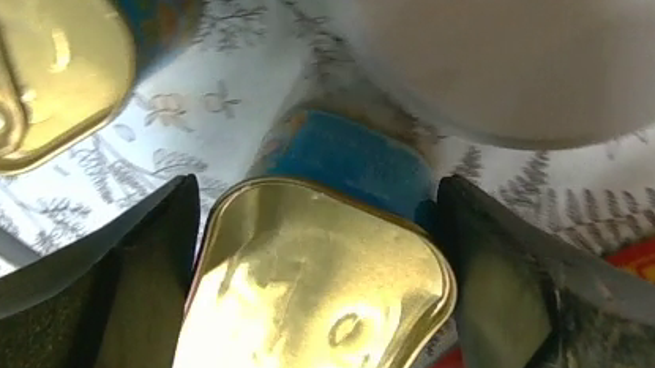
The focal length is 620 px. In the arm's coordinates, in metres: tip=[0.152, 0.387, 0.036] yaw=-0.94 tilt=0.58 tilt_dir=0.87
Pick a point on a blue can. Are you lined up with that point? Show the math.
Blue can: at (322, 147)
Where the gripper would land: (320, 188)
Gap right in the image ≈ 0.001 m
Gap up in the image ≈ 0.012 m
Image right, in the arm's axes = (cos(yaw), sin(yaw)) = (cos(-0.94), sin(-0.94)) = (0.590, -0.808)
Image up, in the arm's axes = (-sin(yaw), cos(yaw)) = (0.808, 0.590)
Move = gap right * image right + gap up * image up = 0.001 * (0.590, -0.808) + 0.012 * (0.808, 0.590) = (0.010, 0.006) m
Goal = tip + move = (0.152, 0.387) + (0.010, 0.006) = (0.162, 0.393) m
Length of the move = sqrt(0.010^2 + 0.006^2) = 0.012 m
Lined up (within 0.02 m)? 0.012 < 0.02, so yes
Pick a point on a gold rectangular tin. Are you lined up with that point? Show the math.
Gold rectangular tin: at (322, 292)
Where the gripper would land: (320, 188)
Gap right in the image ≈ 0.004 m
Gap up in the image ≈ -0.013 m
Image right, in the arm's axes = (cos(yaw), sin(yaw)) = (cos(-0.94), sin(-0.94)) = (0.590, -0.808)
Image up, in the arm's axes = (-sin(yaw), cos(yaw)) = (0.808, 0.590)
Move = gap right * image right + gap up * image up = 0.004 * (0.590, -0.808) + (-0.013) * (0.808, 0.590) = (-0.008, -0.011) m
Goal = tip + move = (0.152, 0.387) + (-0.008, -0.011) = (0.144, 0.376) m
Length of the move = sqrt((-0.008)^2 + (-0.011)^2) = 0.014 m
Lined up (within 0.02 m)? 0.014 < 0.02, so yes
